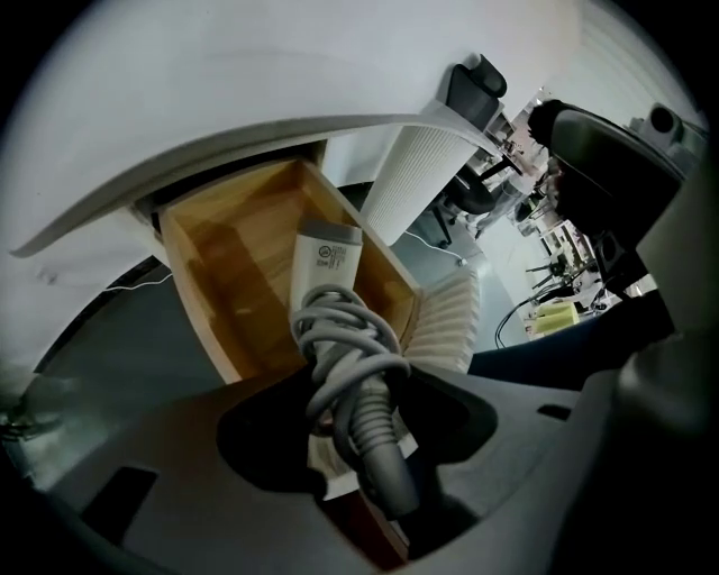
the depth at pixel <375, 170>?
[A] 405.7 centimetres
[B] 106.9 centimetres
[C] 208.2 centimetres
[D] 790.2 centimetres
[B]

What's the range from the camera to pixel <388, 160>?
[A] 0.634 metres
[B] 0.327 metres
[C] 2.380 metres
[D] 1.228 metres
[A]

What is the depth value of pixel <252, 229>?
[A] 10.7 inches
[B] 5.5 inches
[A]

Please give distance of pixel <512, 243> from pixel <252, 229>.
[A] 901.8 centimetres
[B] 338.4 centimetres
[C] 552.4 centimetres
[B]

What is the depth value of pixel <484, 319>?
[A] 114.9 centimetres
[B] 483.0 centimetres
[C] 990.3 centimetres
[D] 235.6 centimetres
[A]

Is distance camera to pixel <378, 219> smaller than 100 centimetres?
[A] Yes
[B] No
[A]

